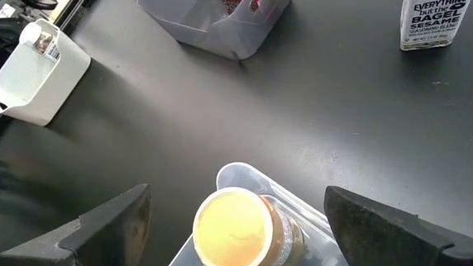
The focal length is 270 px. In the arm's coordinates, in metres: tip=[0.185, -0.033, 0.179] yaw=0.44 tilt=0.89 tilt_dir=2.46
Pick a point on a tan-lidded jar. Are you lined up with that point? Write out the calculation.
Tan-lidded jar: at (246, 235)
Where the gripper would land if it went straight down: (314, 239)
Offset right in the picture: about -0.021 m
Offset up in the picture: about -0.007 m
Picture right, in the arm's axes = (cos(yaw), sin(yaw)) = (cos(0.44), sin(0.44)) = (0.905, 0.426)
Picture up, in the arm's axes = (-sin(yaw), cos(yaw)) = (-0.426, 0.905)
Move = offset right * picture right + offset up * picture up = -0.021 * (0.905, 0.426) + (-0.007) * (-0.426, 0.905) = (-0.016, -0.015) m
Target = tip + move = (0.185, -0.033) + (-0.016, -0.015) = (0.169, -0.048) m
Distance to move = sqrt((-0.016)^2 + (-0.015)^2) = 0.022 m
Lined up (within 0.02 m)? 0.022 >= 0.02, so no
